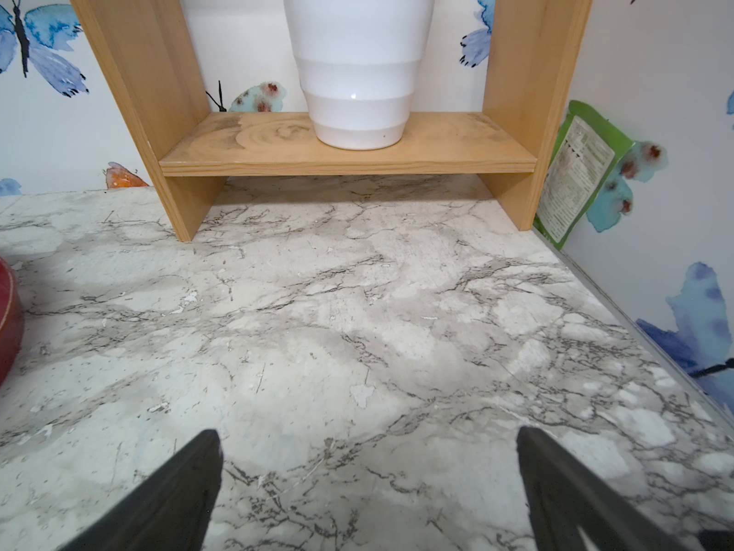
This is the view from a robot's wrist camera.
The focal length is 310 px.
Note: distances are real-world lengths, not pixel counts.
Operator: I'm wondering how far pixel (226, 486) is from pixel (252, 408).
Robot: 4.1 centimeters.
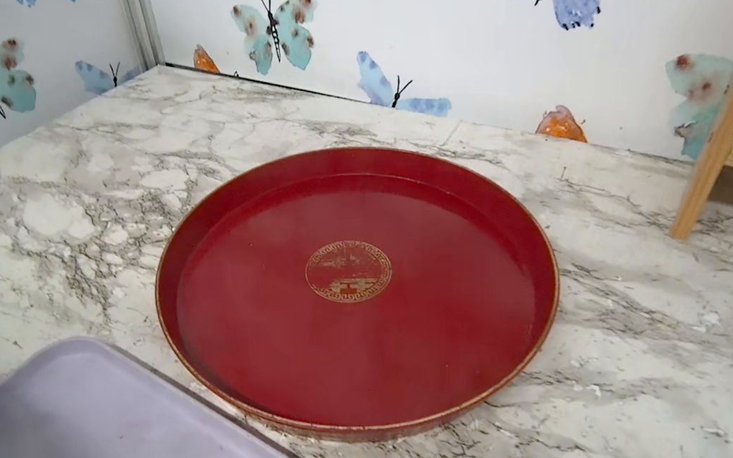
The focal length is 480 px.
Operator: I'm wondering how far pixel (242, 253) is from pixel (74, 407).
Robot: 17.5 centimeters.
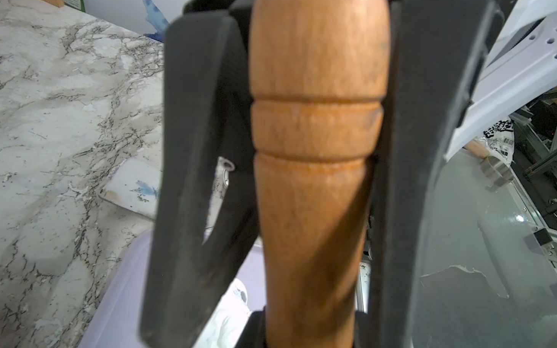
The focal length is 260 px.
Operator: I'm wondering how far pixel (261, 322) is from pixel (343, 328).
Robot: 3.0 centimeters.
